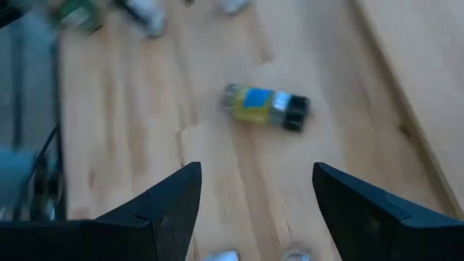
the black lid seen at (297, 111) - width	2.6cm
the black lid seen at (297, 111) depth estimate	26.7cm
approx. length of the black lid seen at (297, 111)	4.1cm
